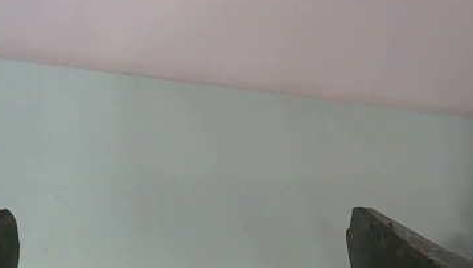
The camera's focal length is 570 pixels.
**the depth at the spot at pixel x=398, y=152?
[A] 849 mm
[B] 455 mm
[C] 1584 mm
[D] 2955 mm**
[A] 849 mm

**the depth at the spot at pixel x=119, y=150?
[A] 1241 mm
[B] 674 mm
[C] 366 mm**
[B] 674 mm

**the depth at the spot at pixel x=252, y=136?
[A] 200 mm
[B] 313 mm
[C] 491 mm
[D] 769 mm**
[D] 769 mm

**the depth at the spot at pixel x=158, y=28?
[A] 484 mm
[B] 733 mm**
[B] 733 mm

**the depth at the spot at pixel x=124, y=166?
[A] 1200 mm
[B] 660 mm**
[B] 660 mm

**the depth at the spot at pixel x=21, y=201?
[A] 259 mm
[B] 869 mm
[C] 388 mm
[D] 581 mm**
[D] 581 mm

